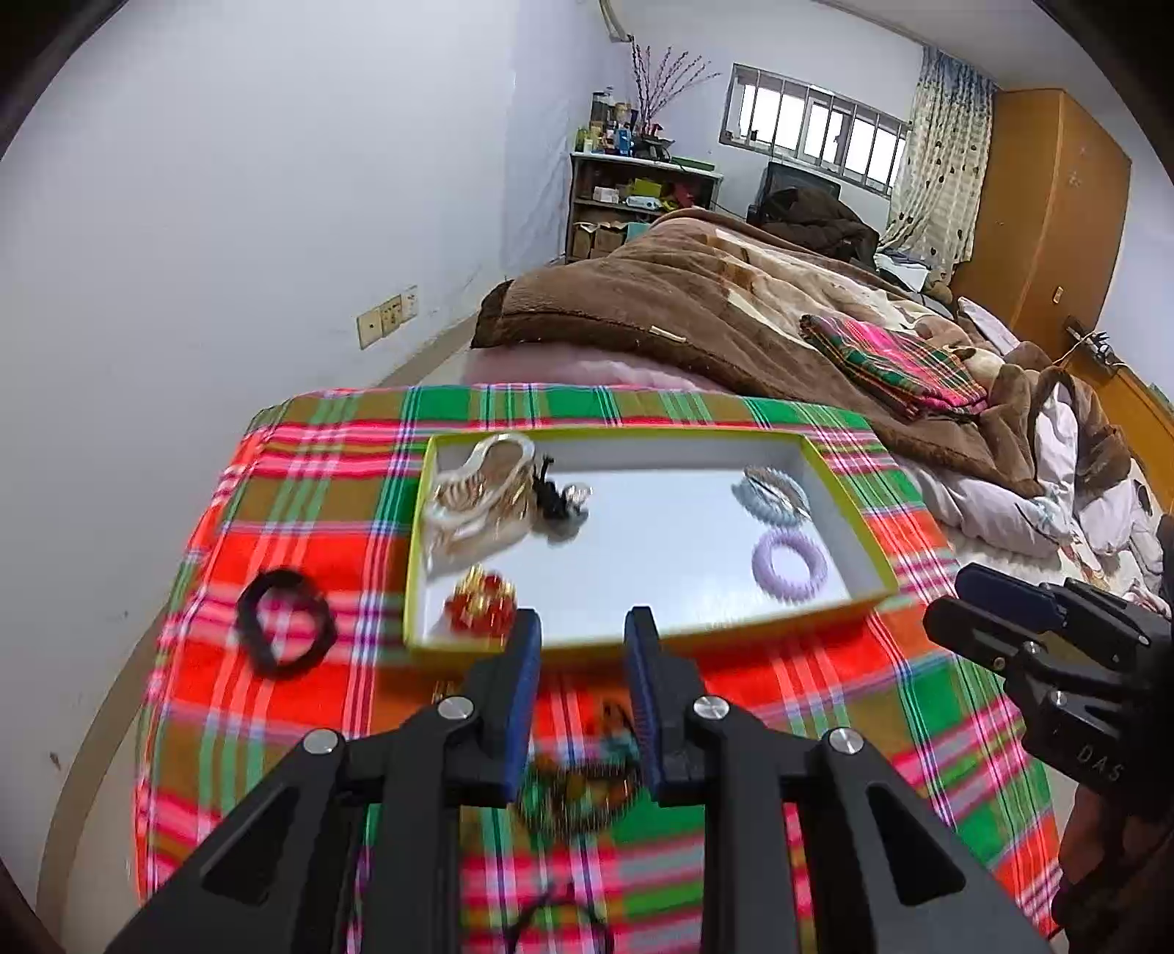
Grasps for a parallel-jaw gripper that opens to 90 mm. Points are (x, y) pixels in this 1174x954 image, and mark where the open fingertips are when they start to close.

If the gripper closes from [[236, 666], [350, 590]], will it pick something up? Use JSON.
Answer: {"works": true}

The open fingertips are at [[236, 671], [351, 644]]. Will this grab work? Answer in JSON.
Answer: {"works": false, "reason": "slips"}

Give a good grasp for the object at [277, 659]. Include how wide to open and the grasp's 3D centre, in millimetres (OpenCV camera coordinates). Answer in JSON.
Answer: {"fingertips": [[238, 664], [334, 578]], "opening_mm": 77, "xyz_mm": [-160, 63, 202]}

